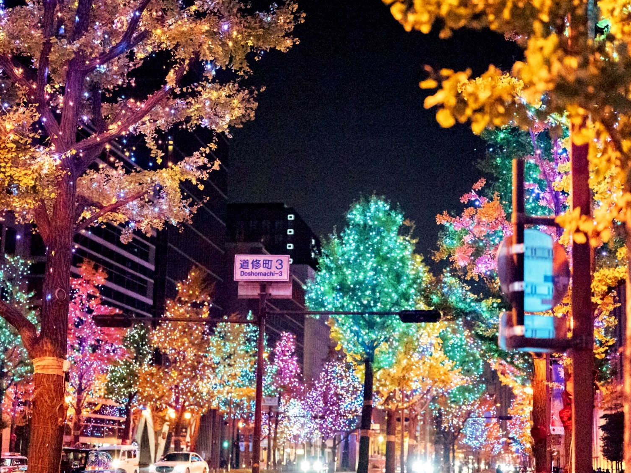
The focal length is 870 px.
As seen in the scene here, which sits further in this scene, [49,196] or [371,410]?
[371,410]

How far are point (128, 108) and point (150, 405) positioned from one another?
45.9 meters

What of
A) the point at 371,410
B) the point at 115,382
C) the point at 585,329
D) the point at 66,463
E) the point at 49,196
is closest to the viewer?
the point at 585,329

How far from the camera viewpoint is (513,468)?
52.4m

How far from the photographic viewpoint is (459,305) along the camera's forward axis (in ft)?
105

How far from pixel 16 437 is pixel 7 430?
2.70m

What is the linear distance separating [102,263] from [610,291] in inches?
2488

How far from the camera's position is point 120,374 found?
59.3m

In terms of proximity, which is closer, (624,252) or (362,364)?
(624,252)

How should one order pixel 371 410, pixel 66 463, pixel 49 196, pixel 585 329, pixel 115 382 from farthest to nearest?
pixel 115 382
pixel 371 410
pixel 66 463
pixel 49 196
pixel 585 329

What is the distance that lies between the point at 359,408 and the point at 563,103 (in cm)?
5984

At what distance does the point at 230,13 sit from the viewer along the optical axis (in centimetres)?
1638

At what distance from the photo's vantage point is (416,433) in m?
73.9

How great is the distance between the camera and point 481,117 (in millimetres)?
6178

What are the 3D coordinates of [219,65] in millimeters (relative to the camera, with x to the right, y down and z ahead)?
(-1880, -3348, 16961)

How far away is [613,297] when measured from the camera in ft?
78.6

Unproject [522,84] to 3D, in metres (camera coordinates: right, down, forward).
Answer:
(4.15, -3.06, 17.56)

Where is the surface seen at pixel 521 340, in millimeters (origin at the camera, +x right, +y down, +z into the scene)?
(1395, 703, 5948)

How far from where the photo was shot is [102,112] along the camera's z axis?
1827cm

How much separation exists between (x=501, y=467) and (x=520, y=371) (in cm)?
1906

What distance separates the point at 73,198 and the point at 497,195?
18564 mm

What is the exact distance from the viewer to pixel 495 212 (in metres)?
30.7
